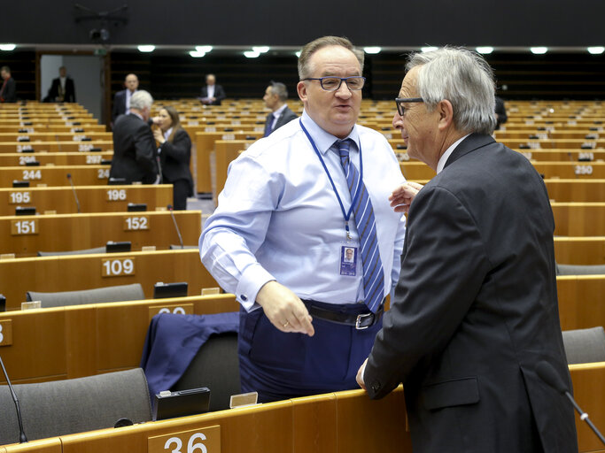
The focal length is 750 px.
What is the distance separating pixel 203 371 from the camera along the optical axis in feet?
9.21

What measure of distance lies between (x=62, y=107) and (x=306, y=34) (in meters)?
5.49

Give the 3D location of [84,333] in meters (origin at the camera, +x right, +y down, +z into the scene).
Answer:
(-0.86, 0.42, 2.93)

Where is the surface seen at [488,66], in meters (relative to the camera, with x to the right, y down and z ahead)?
(0.38, -0.33, 1.53)

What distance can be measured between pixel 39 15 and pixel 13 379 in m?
14.2

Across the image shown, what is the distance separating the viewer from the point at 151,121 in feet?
22.8

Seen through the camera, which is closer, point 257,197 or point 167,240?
point 257,197

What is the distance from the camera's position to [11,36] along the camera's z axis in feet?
50.9

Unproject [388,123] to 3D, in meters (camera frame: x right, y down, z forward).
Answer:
(1.39, -1.67, 12.06)

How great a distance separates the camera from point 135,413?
7.16 feet

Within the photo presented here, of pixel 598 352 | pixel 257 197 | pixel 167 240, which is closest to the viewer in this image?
pixel 257 197

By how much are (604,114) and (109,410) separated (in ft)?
45.9

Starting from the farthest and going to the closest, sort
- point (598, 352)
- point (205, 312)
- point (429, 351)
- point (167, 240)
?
point (167, 240) → point (205, 312) → point (598, 352) → point (429, 351)

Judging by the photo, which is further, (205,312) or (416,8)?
(416,8)

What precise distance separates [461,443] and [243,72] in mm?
19882

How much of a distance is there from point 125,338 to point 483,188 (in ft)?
6.80

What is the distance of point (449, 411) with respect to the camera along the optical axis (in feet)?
4.16

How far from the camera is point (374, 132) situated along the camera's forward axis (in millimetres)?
2015

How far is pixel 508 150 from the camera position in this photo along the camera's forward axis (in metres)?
1.40

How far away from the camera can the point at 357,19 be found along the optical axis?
16.6 metres

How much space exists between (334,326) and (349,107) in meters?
0.55

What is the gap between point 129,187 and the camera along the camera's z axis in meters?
5.91

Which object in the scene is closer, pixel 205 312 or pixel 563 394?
pixel 563 394
